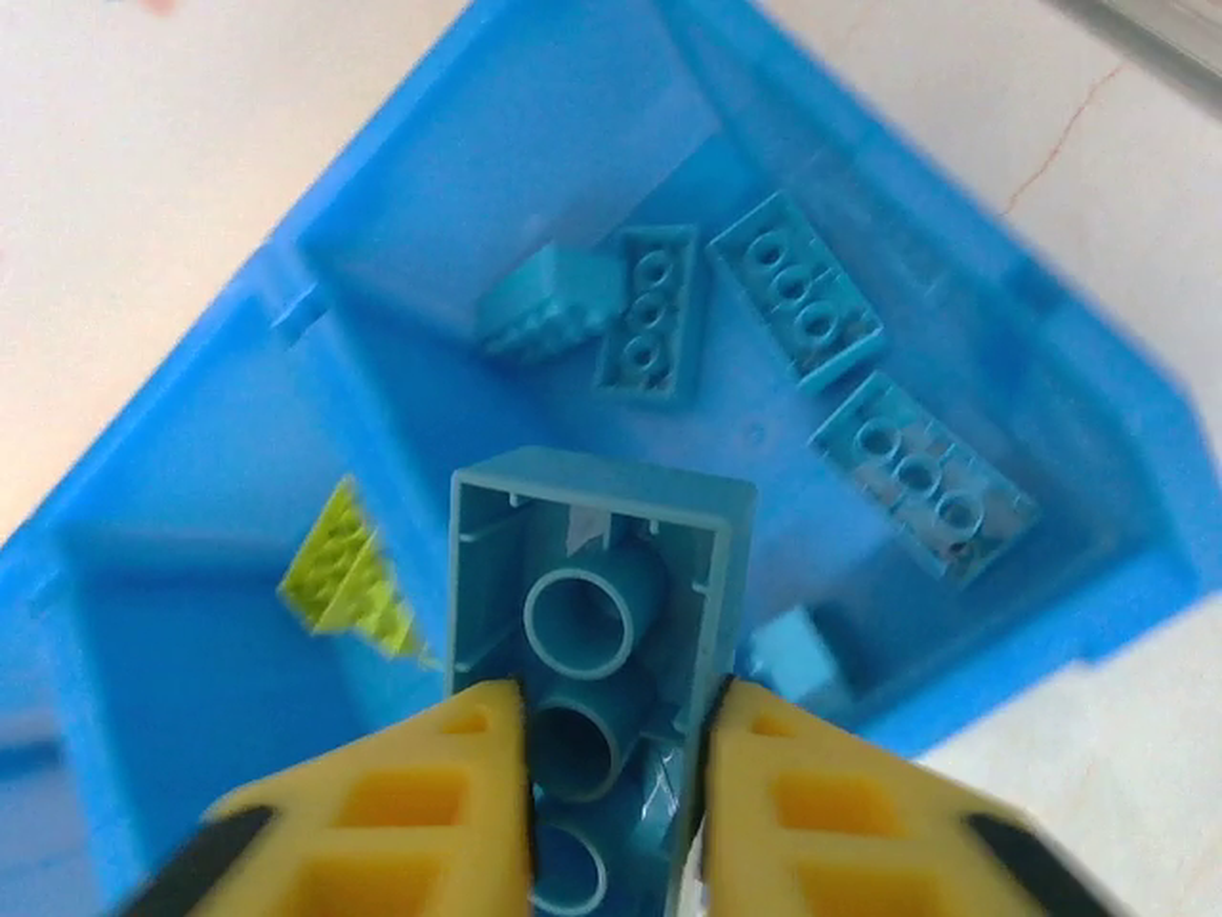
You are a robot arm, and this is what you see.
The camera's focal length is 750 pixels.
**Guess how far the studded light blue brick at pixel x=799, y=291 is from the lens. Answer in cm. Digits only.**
25.7

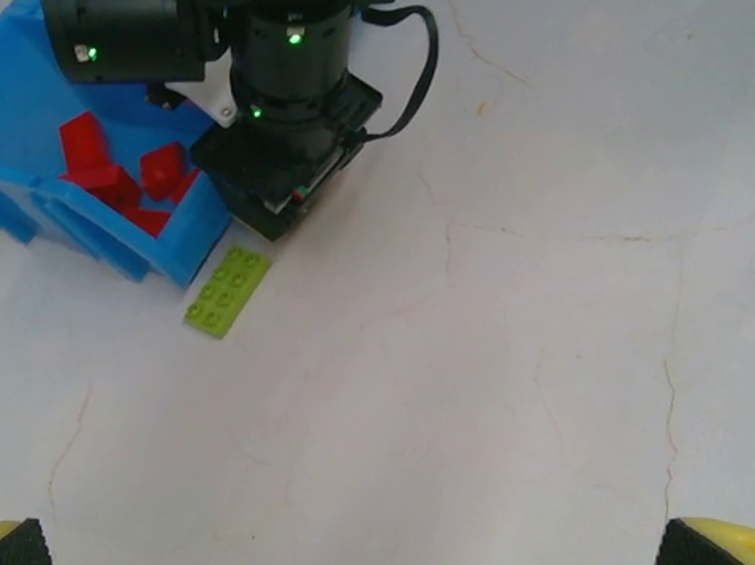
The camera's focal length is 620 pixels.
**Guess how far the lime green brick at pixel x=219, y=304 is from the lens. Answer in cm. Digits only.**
41.3

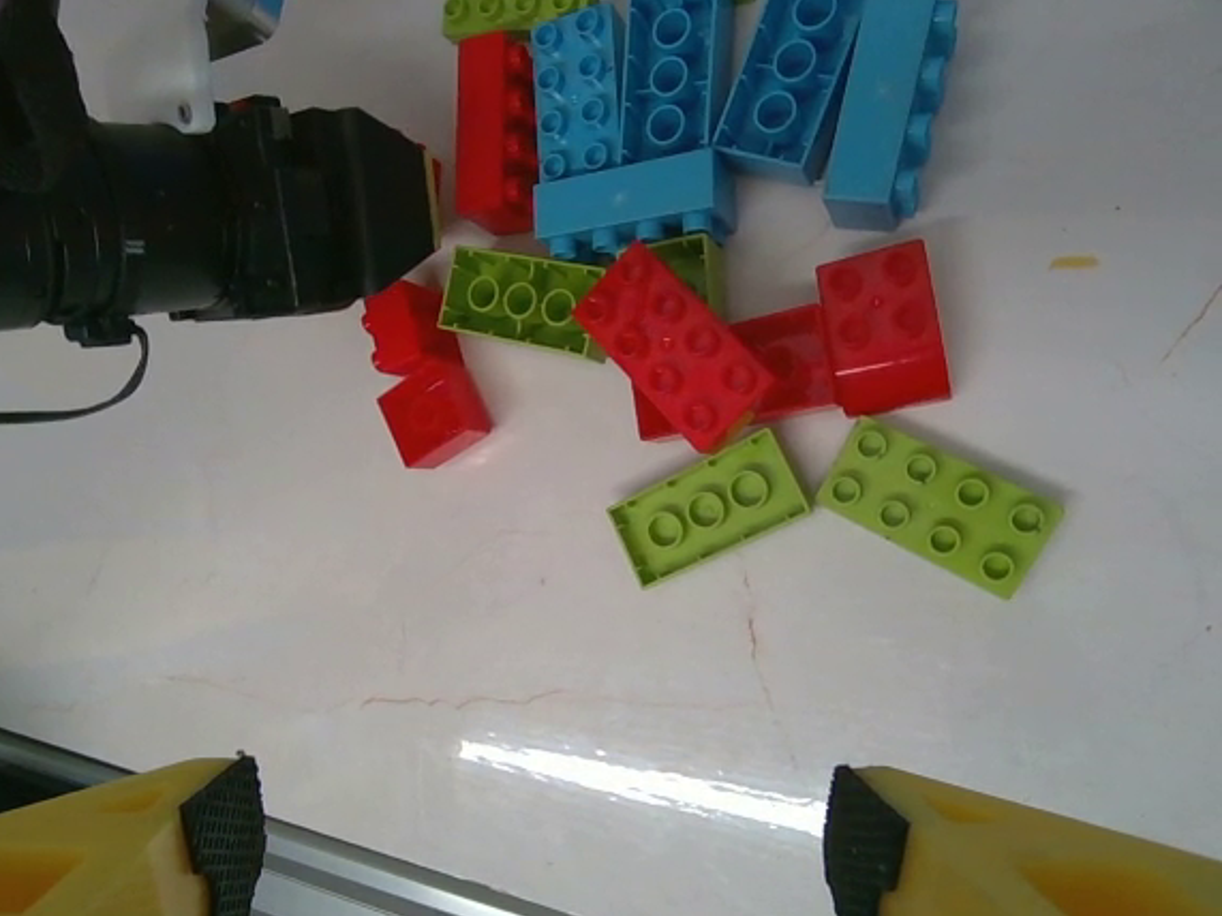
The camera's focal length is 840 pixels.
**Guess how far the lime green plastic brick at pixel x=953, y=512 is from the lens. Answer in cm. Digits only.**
25.4

